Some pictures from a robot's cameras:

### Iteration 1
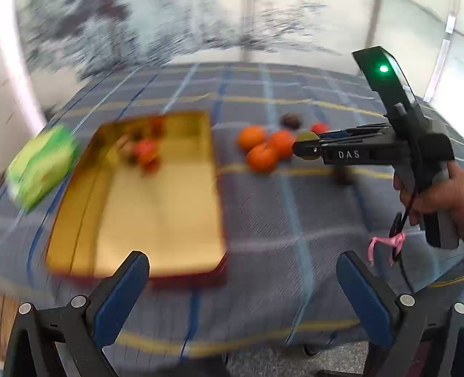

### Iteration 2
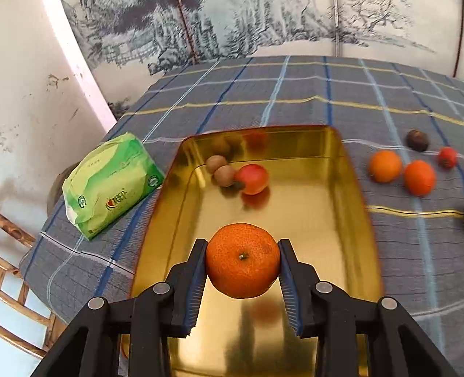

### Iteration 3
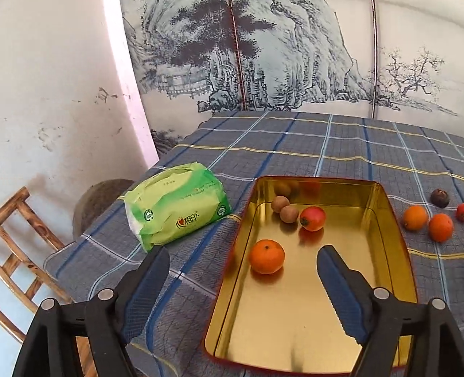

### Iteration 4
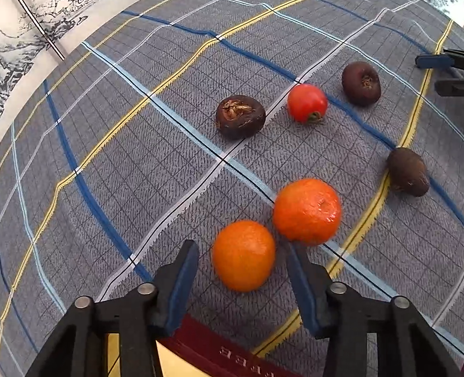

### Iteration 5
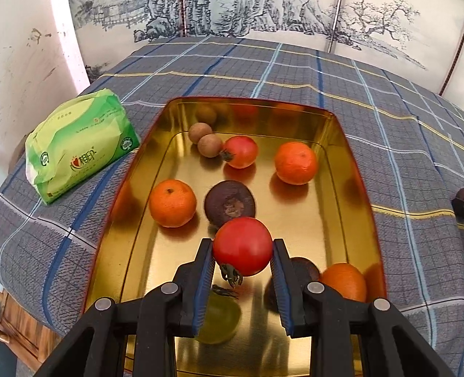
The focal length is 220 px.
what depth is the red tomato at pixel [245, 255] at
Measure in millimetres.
99
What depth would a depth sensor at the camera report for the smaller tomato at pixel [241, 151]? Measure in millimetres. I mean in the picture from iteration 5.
202
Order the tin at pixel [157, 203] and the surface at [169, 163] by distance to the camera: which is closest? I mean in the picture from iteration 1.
tin at pixel [157, 203]
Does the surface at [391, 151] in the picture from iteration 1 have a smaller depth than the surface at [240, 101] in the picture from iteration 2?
yes
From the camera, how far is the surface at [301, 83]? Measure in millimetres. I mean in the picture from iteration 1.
535
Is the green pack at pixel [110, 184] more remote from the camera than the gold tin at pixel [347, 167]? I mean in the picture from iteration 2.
yes
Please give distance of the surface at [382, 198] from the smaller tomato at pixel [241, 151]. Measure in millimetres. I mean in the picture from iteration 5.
158
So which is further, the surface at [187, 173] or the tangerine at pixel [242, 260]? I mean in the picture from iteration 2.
surface at [187, 173]
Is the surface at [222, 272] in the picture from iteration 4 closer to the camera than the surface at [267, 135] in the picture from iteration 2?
yes
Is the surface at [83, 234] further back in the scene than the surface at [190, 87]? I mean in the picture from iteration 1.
no
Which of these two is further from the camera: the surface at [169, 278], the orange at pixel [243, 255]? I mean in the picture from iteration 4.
orange at pixel [243, 255]
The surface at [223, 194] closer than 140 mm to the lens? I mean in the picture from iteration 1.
no
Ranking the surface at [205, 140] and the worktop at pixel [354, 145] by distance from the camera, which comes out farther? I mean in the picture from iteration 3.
surface at [205, 140]
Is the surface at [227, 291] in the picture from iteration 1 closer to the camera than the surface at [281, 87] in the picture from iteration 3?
yes
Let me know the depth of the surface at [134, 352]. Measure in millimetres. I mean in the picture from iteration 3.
178
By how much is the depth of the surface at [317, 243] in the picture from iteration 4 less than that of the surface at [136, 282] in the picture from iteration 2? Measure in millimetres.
33
